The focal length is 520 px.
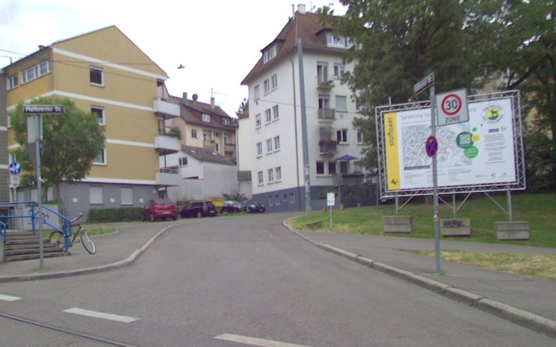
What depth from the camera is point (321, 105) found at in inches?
1881

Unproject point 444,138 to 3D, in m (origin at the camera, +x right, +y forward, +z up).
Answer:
(6.30, 20.90, 1.26)

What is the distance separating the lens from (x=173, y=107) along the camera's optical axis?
41.4 metres

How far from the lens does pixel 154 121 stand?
1582 inches

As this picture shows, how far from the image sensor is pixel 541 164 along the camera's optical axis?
31.7 metres

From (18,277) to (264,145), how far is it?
139 feet

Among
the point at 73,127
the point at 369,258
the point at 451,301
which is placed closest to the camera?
the point at 451,301

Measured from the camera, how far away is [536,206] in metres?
26.3

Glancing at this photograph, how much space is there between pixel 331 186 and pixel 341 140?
4460 mm

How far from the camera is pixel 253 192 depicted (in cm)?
5466

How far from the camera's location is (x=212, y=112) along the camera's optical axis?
79462 mm

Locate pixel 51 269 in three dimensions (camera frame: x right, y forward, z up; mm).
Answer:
(-5223, 11323, -2147)

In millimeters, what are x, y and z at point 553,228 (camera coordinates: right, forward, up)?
(11333, 22825, -2300)

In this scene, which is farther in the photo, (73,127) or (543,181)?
(543,181)

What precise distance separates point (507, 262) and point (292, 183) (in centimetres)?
3556

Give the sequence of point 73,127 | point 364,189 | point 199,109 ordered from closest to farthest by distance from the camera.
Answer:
point 73,127, point 364,189, point 199,109

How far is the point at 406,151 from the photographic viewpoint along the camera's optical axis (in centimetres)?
2125

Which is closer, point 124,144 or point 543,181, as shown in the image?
point 543,181

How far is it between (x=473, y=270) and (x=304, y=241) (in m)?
8.31

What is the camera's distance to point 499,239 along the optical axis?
19.7 m

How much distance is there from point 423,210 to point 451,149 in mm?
6484

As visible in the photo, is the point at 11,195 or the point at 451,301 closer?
the point at 451,301

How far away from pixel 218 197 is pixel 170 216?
22.5m
